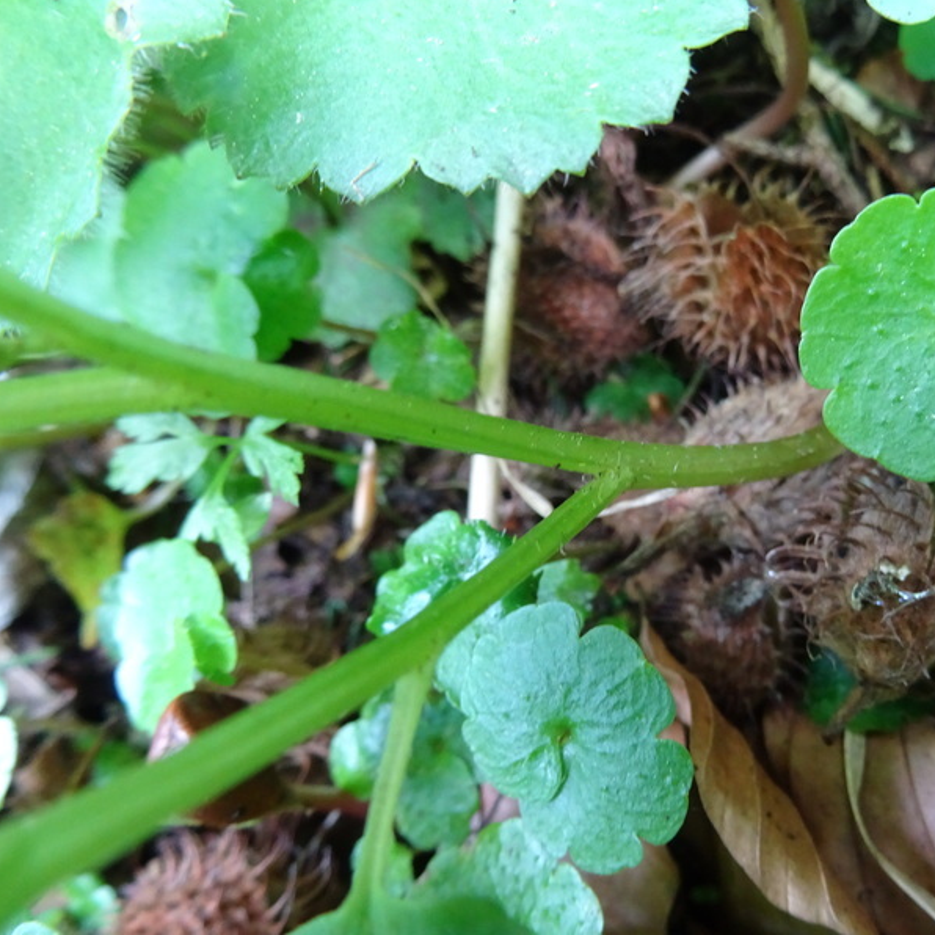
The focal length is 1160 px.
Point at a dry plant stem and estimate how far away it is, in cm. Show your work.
Pixel: (498, 349)
Edges: (482, 518), (510, 189)
Apparent size = sqrt((510 - 482)^2 + (518 - 189)^2) = 330 px
Actual size: about 3.7 cm
Depth = focal length * actual size / apparent size = 1160 * 3.7 / 330 = 13.0 cm
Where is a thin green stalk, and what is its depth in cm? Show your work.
Pixel: (389, 785)
Edges: (361, 913), (418, 669)
Apparent size = sqrt((418 - 361)^2 + (913 - 669)^2) = 251 px
Actual size: about 1.9 cm
Depth = focal length * actual size / apparent size = 1160 * 1.9 / 251 = 8.8 cm
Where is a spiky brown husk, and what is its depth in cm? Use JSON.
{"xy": [898, 574], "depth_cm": 9.4}
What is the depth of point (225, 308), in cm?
12.1
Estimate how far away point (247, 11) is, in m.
0.097
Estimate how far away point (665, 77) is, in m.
0.091
